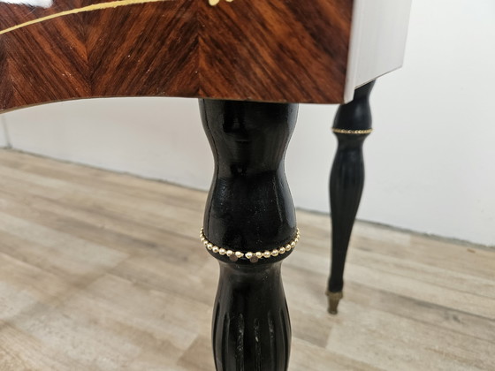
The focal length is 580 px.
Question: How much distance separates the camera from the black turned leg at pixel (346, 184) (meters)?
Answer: ~0.718 meters

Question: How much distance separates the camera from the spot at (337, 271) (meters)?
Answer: ~0.761 meters

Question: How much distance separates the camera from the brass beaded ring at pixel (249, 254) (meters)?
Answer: ~0.429 meters

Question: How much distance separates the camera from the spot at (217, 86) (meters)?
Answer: ~0.374 meters

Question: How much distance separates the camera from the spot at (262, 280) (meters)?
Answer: ~0.444 meters

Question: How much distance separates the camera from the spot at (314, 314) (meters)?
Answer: ~0.787 meters

